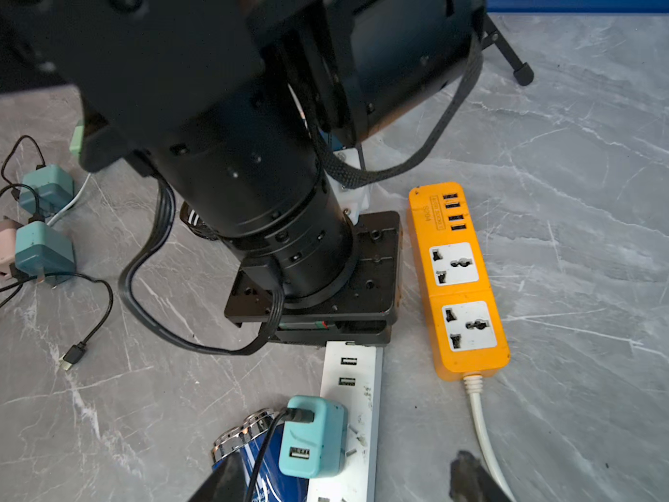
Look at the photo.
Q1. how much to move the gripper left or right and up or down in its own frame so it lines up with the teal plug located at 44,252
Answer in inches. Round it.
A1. Left 11 inches, down 1 inch

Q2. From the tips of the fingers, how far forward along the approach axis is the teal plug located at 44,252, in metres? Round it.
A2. About 0.22 metres

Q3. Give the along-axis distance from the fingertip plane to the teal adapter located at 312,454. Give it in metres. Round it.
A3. About 0.06 metres

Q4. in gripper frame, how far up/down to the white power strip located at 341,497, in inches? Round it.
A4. Down 5 inches

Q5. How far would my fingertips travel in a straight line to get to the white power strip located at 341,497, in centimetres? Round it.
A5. About 14 centimetres

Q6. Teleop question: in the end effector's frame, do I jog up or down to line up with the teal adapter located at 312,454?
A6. Down

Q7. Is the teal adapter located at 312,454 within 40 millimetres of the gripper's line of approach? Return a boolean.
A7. False

